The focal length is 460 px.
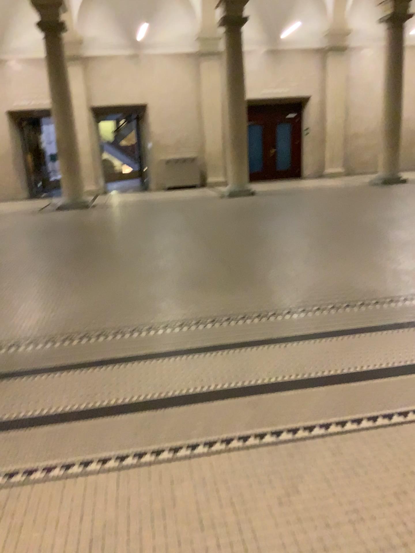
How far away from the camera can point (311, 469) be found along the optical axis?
6.32ft

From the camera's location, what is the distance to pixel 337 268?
15.7 feet

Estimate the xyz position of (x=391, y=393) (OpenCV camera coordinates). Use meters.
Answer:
(0.94, 0.62, 2.34)

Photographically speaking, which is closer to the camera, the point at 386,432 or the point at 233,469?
the point at 233,469

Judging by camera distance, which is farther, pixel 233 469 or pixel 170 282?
pixel 170 282

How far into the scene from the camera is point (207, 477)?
6.14ft

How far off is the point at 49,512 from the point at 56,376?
1.19m

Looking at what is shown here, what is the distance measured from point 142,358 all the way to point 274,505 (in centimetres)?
151

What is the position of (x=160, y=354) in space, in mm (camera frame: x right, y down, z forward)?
(-315, 567, 3111)

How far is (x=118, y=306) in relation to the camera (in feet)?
13.2

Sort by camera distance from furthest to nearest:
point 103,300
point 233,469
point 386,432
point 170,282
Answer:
point 170,282 → point 103,300 → point 386,432 → point 233,469

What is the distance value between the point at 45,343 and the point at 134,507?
182cm

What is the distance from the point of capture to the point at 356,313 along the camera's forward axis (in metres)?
3.54

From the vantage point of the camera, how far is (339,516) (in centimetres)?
169

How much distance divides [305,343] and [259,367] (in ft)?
1.50

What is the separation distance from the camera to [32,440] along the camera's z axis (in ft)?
7.13

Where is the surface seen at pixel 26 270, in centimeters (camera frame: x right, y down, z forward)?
(-194, 0, 494)

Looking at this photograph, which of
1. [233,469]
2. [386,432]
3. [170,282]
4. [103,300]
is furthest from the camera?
[170,282]

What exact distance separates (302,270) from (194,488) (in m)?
3.30

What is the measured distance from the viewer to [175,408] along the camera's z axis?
244cm

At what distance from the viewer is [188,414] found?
237 cm

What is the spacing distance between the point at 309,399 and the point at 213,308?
1671 mm
